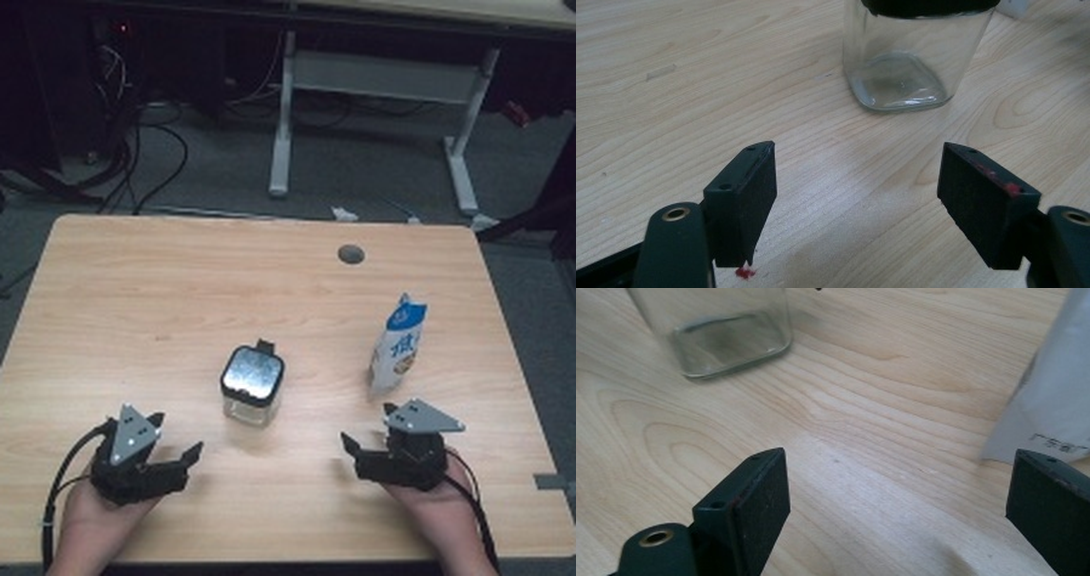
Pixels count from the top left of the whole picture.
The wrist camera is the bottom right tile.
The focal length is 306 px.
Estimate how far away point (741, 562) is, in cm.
6.9
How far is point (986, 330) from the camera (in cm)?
21.7
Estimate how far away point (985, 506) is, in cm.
13.3
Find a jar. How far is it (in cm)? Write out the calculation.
Location: (726, 330)
Endpoints: (653, 333), (792, 333)
Apparent size = 792 - 653 = 139 px
Physical size ~ 7.2 cm
Depth = focal length * physical size / apparent size = 306 * 7.2 / 139 = 15.9 cm
